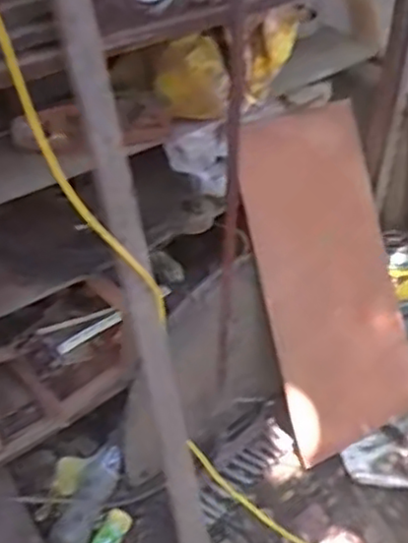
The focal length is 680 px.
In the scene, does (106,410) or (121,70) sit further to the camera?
(106,410)

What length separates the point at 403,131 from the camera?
158.3 centimetres

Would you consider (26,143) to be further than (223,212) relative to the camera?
No

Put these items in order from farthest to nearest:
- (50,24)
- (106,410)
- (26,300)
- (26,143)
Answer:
1. (106,410)
2. (26,300)
3. (26,143)
4. (50,24)

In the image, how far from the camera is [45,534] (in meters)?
1.366

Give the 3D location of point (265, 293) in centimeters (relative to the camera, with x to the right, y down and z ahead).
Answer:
(13.4, 4.7, 149.5)

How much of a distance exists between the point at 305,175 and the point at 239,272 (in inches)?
10.34

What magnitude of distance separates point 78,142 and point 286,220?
54.0cm

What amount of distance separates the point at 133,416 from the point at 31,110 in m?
0.761

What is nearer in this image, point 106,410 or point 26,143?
point 26,143

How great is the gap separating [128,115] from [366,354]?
83.8cm

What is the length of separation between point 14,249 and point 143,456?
1.800ft

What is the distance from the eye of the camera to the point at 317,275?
155.9 centimetres

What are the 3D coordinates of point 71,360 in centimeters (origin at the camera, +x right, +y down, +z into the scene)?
(-27.3, 18.2, 140.9)

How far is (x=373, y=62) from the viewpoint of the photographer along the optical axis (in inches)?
58.55

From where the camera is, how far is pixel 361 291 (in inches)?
63.41

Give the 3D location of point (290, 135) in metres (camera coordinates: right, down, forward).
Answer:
(0.185, -0.294, 1.457)

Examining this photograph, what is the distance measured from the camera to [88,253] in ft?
4.080

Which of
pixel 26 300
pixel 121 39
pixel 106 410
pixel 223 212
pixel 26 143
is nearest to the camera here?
pixel 121 39

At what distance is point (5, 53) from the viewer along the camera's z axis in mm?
840

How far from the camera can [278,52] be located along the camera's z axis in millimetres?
1214

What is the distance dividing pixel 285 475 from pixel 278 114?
79.9 cm

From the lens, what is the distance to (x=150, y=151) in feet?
4.038
